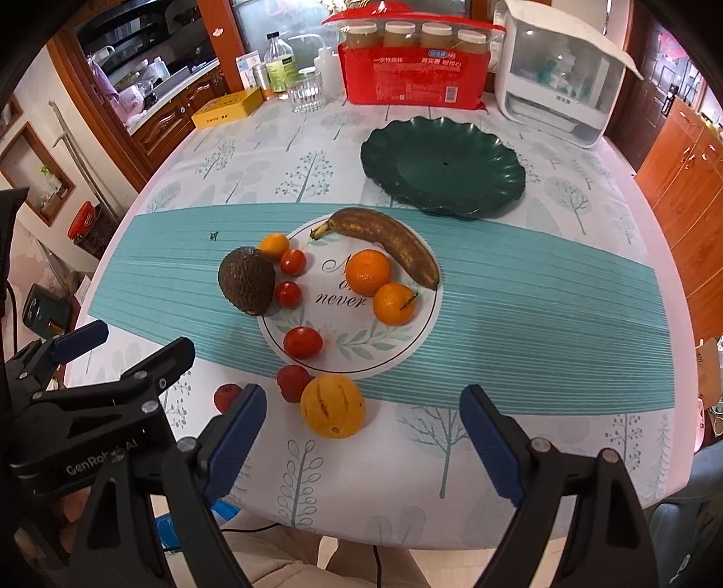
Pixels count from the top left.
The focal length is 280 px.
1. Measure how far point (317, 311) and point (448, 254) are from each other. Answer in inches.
6.2 in
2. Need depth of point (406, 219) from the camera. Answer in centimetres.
32.2 cm
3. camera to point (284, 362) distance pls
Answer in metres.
0.264 m
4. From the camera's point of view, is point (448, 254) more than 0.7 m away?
No
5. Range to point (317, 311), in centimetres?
28.3 cm
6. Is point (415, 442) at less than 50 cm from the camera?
Yes
